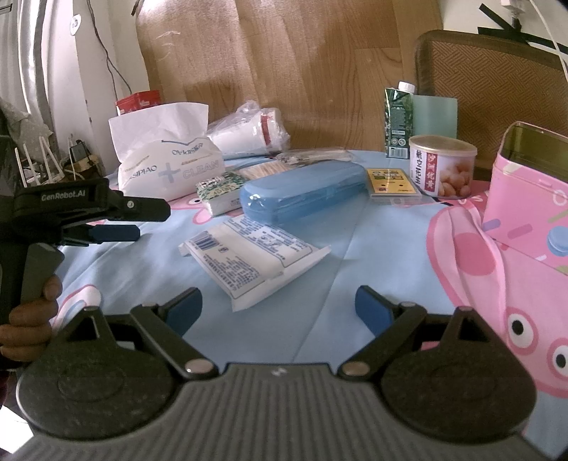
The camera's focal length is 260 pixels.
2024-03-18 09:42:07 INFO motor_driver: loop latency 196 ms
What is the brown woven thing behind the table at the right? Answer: A chair back
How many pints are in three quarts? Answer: There are six pints in three quarts.
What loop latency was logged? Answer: The logged loop latency was 196 ms.
What depth does the camera see the green carton at (x=399, y=118) at? Answer: 36.9 cm
Camera-to-point at (x=252, y=259) range? Answer: 18.1 cm
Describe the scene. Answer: A table covered with a cartoon-patterned cloth holds an assortment of packets, containers and wrapped items. Black gripper jaws with round pads reach in from the bottom, and a hand is near another black device on the left. A wooden panel and a brown woven chair back stand behind the table.
Tell me the distance between the camera and the light blue cloth at (x=355, y=248). Answer: 19.5 cm
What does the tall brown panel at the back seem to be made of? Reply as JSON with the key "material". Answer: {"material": "wood"}
Depth reading at the surface at (x=344, y=160)? Answer: 38.8 cm
